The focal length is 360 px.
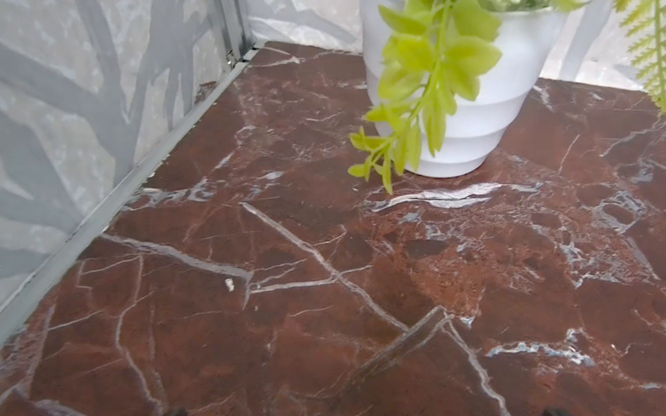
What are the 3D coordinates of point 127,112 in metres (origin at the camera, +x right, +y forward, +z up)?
(-0.187, 0.355, 0.081)

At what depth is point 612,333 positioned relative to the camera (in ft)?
0.597

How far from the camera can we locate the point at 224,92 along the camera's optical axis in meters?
0.362

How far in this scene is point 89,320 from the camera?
0.208 m

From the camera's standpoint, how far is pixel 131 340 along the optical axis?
0.199 meters

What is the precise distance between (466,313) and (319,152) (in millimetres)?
165

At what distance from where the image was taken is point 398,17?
0.127 m

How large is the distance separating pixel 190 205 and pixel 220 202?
2.1 cm

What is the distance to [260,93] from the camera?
35.8 cm

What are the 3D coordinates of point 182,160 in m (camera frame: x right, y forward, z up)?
(-0.116, 0.296, 0.034)

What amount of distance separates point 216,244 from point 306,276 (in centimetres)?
6.4

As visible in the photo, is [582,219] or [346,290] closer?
[346,290]

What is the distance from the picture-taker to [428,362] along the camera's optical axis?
0.179 metres

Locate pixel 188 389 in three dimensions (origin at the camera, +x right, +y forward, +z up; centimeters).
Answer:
(-7.0, 17.9, -8.4)

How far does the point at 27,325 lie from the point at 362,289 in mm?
184

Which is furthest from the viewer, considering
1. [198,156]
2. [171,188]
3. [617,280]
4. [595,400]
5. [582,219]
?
[198,156]

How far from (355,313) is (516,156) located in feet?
0.611

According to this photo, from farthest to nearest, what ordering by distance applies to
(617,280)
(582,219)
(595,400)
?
(582,219)
(617,280)
(595,400)

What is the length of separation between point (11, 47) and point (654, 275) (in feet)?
1.433

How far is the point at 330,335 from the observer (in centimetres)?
19.3

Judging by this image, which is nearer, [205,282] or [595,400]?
[595,400]

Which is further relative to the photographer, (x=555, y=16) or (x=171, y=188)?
(x=171, y=188)

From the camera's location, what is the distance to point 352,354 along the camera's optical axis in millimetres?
185
